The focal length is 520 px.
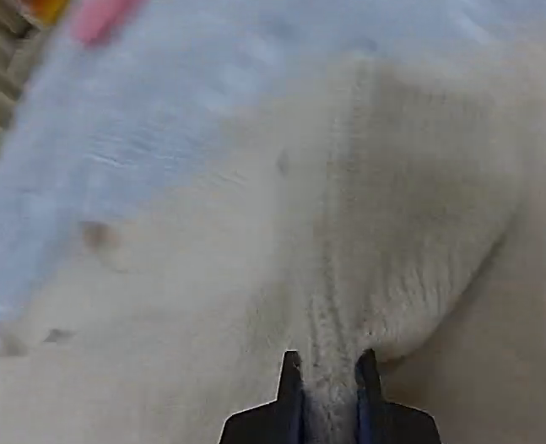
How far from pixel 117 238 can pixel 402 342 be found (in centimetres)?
22.5

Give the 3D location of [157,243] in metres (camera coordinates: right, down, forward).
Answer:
(-0.065, 0.012, 0.288)

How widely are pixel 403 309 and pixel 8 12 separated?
7.132 ft

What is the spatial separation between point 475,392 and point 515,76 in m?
0.132

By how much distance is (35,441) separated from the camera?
25.5 cm

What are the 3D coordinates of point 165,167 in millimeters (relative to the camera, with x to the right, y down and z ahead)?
(-75, -38, 361)

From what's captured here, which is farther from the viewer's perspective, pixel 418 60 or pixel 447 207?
pixel 418 60

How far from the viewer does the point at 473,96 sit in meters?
0.203

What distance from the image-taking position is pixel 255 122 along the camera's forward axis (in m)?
0.305

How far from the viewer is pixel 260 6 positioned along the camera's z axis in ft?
1.321

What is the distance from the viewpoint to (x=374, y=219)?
0.499 feet

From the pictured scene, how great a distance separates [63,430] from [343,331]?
7.68 inches

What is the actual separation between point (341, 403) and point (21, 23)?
7.236ft

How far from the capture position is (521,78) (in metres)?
0.192

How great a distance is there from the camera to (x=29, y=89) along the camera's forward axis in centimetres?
93.2

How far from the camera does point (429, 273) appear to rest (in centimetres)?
15.0

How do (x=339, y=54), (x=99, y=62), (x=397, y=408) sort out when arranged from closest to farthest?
(x=397, y=408)
(x=339, y=54)
(x=99, y=62)

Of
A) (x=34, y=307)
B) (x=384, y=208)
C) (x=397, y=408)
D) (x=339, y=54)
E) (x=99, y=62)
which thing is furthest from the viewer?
(x=99, y=62)

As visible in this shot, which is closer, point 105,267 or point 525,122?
point 525,122

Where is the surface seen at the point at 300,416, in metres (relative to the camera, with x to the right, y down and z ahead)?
(0.005, 0.039, 0.099)

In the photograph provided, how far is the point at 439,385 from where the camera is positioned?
0.146m

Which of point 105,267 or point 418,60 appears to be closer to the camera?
point 418,60

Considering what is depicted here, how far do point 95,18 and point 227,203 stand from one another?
585 millimetres
